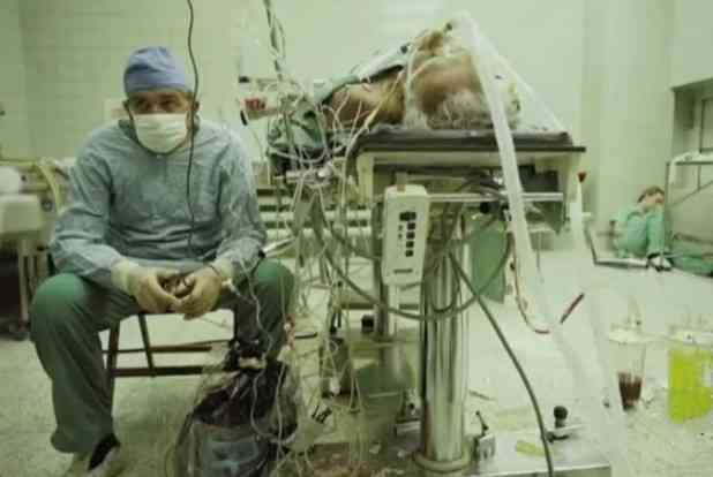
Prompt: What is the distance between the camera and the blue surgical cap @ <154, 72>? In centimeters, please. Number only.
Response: 211.0

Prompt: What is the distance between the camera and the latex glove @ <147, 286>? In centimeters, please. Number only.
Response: 186.2

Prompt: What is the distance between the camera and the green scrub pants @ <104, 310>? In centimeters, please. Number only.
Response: 199.2

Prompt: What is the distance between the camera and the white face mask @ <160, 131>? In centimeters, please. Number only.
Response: 212.6

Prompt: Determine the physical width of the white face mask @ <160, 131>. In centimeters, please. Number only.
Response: 15.2

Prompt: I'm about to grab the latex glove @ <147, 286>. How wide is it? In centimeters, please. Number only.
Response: 9.6

